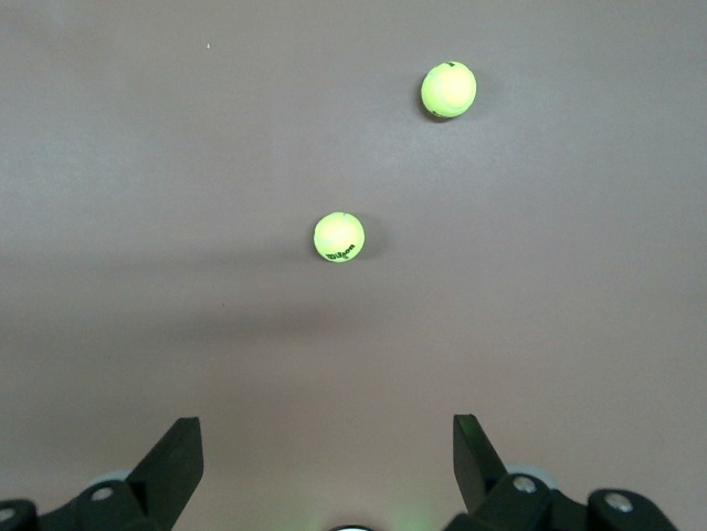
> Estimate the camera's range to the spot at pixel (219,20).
It's 57.0 centimetres away.
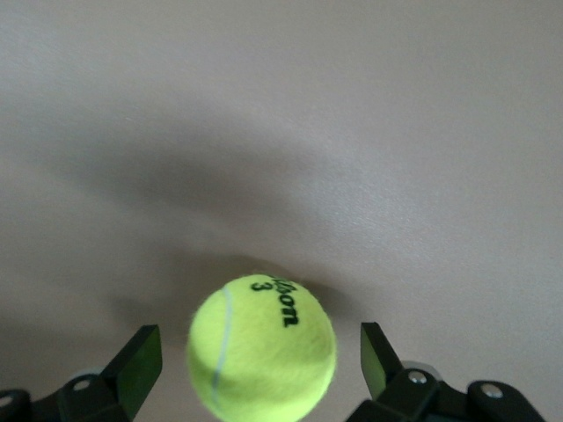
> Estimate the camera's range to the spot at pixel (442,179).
It's 19.4 centimetres away.
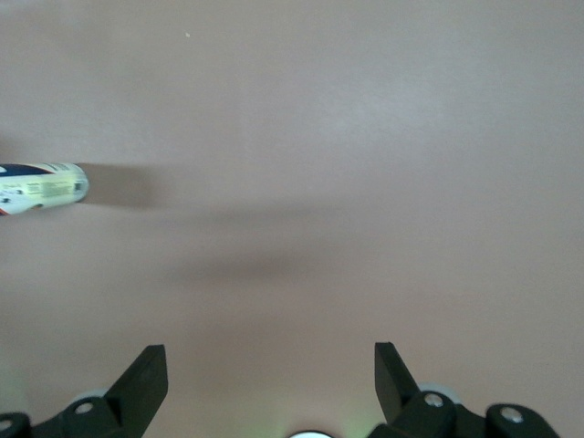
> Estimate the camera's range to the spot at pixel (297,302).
It's 65.5 centimetres away.
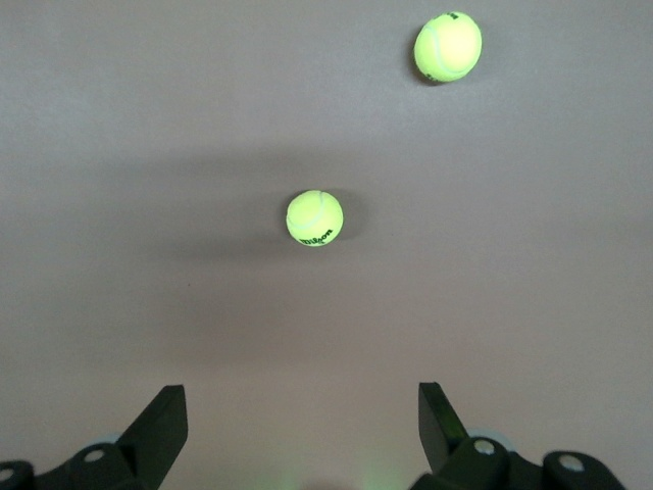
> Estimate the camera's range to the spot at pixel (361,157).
It's 48.9 centimetres away.
